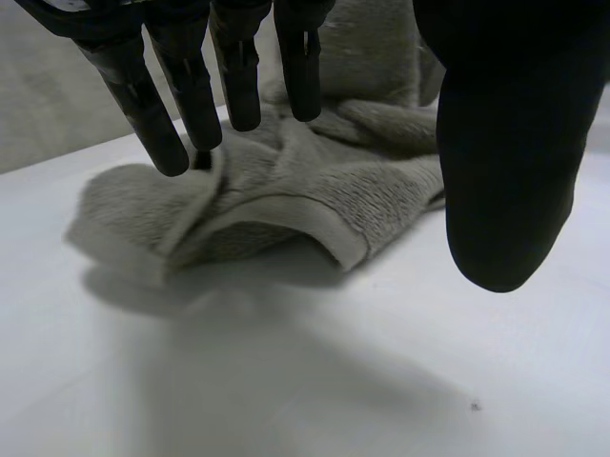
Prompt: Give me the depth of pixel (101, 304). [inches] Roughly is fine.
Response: 8in.

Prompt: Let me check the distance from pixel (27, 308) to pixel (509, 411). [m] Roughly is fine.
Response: 0.26m.

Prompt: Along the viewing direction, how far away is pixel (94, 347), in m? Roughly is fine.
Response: 0.19m.

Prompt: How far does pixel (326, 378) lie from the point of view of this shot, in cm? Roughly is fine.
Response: 17cm.

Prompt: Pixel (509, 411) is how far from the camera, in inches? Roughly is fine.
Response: 6in.

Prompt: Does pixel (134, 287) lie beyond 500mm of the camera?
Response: No.

